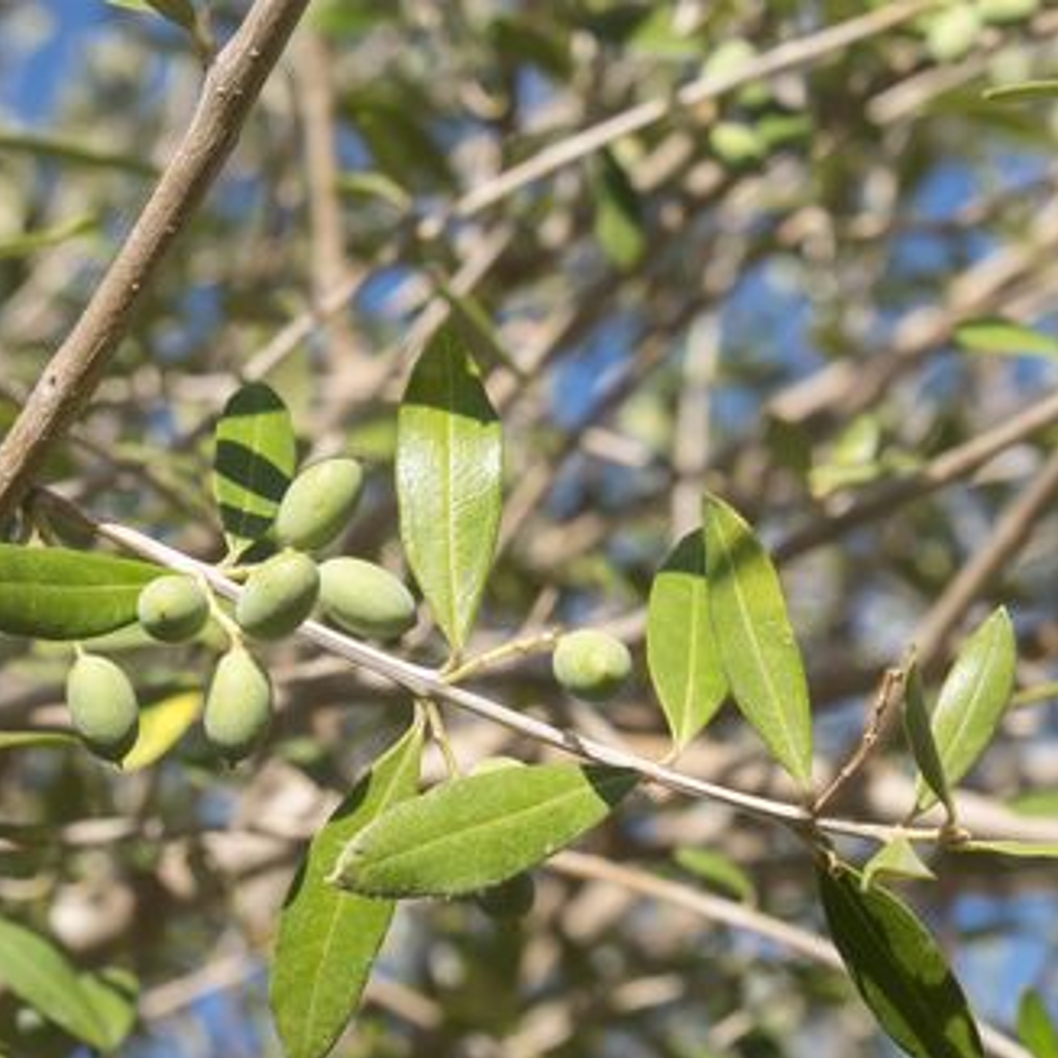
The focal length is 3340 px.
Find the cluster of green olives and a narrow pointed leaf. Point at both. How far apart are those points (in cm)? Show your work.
Cluster of green olives: at (250, 619), depth ~ 50.1 cm
Narrow pointed leaf: at (334, 917), depth ~ 54.0 cm
Offset in the image plane ~ 5.0 cm
Depth offset = 54.0 - 50.1 = 3.9 cm
Straight-line distance = sqrt(offset in the image plane**2 + depth offset**2) = sqrt(5.0**2 + 3.9**2) = 6.3 cm
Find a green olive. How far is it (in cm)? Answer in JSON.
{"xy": [237, 706], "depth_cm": 51.5}
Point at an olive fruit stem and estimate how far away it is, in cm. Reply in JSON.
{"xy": [503, 655], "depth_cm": 53.0}
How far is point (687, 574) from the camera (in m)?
0.565
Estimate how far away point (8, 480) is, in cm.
51.5
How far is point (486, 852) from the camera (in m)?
0.514
